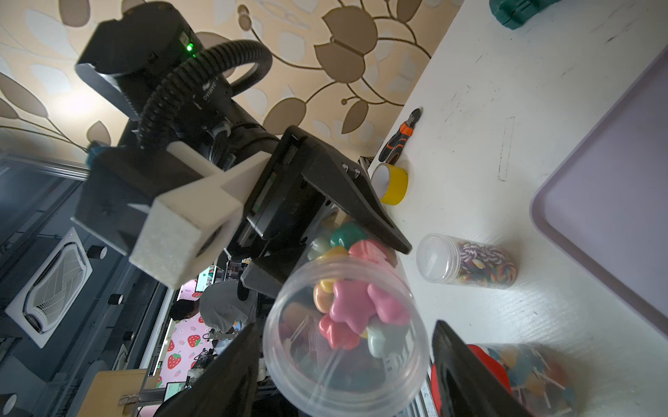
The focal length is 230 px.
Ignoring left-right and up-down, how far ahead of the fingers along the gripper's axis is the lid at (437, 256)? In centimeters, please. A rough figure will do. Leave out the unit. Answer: 15
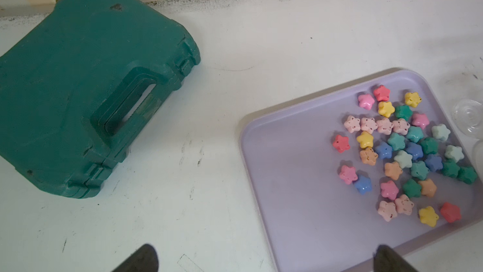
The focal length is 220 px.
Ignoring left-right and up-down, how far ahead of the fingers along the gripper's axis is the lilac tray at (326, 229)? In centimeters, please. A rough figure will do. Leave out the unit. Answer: 14
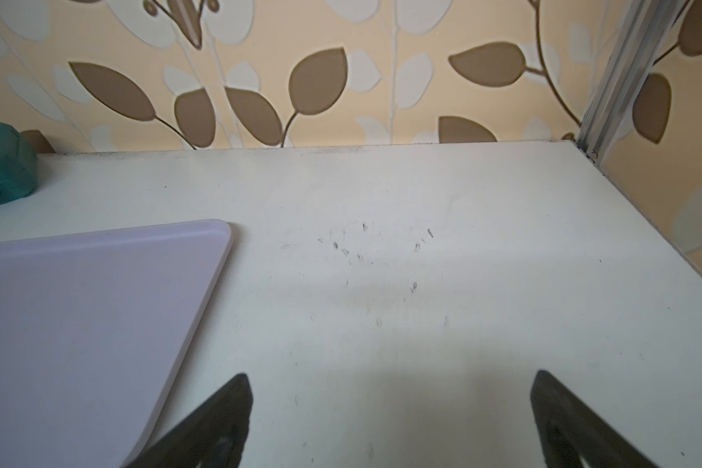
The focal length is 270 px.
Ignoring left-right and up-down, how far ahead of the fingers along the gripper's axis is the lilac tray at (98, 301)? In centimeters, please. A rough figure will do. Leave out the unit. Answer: 13
